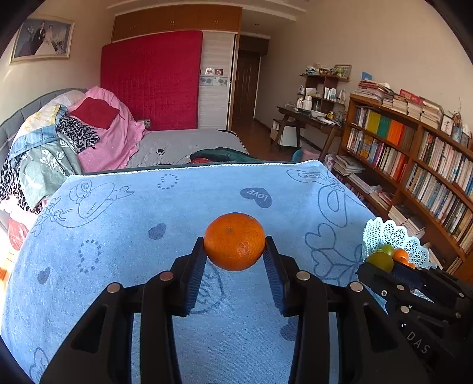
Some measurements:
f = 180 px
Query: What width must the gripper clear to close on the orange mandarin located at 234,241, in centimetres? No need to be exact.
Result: 4 cm
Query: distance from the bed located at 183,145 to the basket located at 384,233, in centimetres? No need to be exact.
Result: 163 cm
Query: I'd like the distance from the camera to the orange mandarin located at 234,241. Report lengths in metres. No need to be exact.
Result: 0.10 m
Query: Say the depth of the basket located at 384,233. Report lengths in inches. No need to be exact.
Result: 10 in
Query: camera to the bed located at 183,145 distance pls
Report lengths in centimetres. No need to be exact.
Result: 160 cm
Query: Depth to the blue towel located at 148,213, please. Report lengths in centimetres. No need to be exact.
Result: 31 cm
